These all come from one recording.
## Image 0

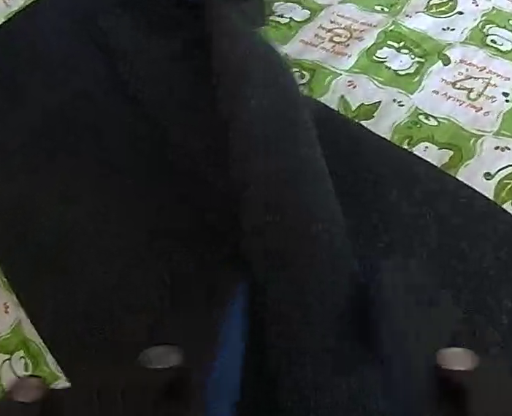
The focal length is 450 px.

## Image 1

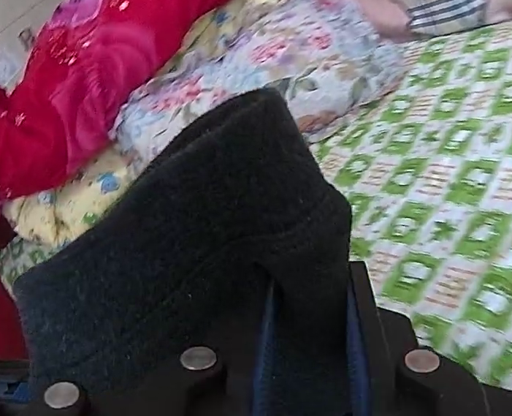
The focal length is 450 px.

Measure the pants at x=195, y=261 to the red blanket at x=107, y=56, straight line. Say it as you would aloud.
fifty-eight centimetres
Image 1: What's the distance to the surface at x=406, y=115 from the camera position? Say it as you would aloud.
forty-seven centimetres
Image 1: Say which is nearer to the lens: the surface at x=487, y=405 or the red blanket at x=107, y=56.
the surface at x=487, y=405
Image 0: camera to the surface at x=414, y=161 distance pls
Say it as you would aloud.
sixteen centimetres
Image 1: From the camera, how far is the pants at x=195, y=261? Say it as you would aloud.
eleven centimetres
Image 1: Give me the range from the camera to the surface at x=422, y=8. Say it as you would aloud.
fifty-two centimetres
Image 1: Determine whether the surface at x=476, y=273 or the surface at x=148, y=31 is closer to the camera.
the surface at x=476, y=273
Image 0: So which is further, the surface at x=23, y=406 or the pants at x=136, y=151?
the pants at x=136, y=151
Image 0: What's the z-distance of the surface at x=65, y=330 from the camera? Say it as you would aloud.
seventeen centimetres
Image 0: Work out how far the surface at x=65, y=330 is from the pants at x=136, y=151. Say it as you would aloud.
nine centimetres
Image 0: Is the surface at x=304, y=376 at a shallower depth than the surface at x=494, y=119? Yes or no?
yes
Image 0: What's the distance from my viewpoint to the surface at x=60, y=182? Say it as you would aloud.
twenty centimetres
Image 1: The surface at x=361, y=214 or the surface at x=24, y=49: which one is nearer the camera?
the surface at x=361, y=214
